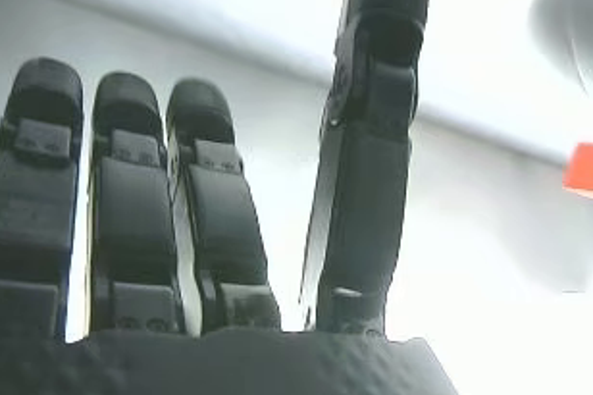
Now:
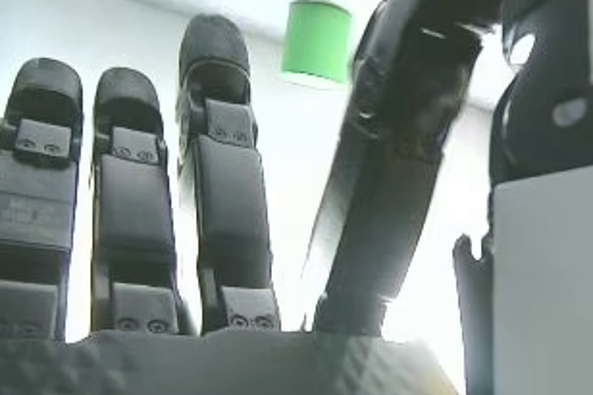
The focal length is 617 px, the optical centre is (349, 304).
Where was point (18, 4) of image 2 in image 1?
[97, 47]
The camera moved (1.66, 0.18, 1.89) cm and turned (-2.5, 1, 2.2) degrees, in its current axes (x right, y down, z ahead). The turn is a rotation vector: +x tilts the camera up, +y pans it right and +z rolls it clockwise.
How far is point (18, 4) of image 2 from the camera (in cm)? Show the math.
Match in image 1: (97, 47)
Lens distortion: too large to triangulate
Depth by eye ≈ 27.8 cm
